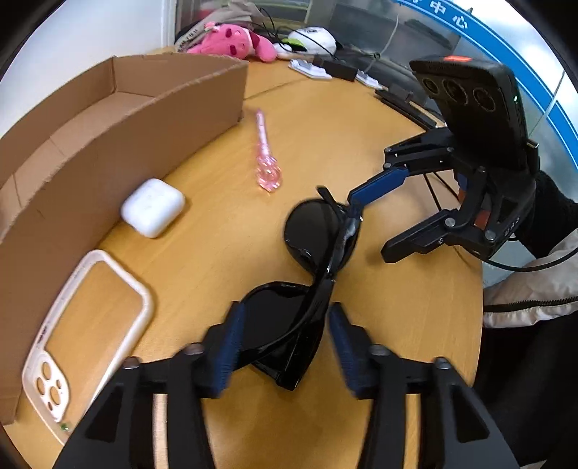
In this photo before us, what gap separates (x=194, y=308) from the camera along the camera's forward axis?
12.7cm

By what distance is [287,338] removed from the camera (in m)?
0.118

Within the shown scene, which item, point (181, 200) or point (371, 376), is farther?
point (181, 200)

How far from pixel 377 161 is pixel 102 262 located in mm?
304

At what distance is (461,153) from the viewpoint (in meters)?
0.126

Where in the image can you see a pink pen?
(266, 159)

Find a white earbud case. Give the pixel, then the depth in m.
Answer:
[152,207], 0.135 m

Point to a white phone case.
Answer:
(87, 325)

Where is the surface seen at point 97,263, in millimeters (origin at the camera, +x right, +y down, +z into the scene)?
(-142, 10, 123)

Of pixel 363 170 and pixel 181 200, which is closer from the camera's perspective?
pixel 181 200

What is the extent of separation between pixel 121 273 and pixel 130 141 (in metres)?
0.089

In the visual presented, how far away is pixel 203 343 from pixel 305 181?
0.165 metres

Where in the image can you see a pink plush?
(231, 40)

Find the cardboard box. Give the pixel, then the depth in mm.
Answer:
(119, 119), 86 mm

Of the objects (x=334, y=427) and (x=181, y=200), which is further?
(x=181, y=200)

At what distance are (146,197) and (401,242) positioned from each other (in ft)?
0.581

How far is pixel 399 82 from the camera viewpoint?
49.5 centimetres

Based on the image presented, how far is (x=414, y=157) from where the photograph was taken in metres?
0.155

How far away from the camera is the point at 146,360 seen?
0.104 meters

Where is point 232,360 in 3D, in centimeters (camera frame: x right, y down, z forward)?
(-2.2, 4.6, 8.1)

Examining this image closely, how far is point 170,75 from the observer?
0.203 metres

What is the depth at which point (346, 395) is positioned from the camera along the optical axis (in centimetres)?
11.6
